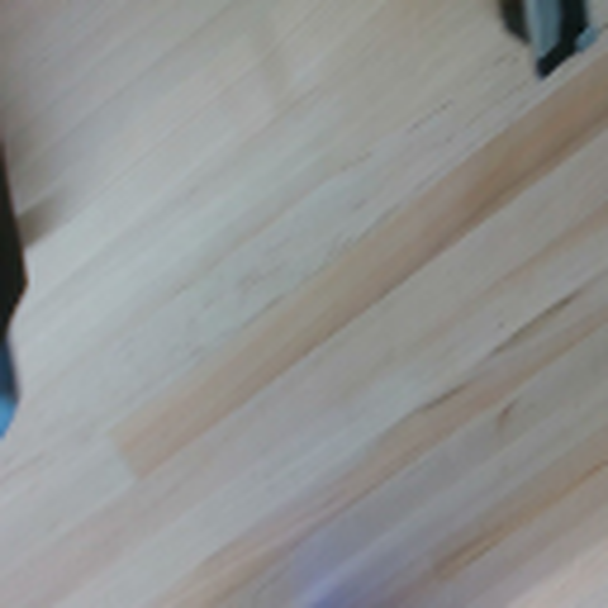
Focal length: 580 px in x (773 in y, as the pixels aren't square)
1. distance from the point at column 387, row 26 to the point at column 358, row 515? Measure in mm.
About 253 millimeters
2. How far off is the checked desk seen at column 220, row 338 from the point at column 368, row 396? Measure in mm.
I'd need a view that shows the checked desk, and this one doesn't.
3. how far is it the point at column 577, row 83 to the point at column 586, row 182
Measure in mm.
About 49 millimeters
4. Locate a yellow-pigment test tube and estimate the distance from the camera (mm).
The camera can't see the yellow-pigment test tube from here.
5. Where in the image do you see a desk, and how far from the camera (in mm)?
column 311, row 311, 347 millimeters
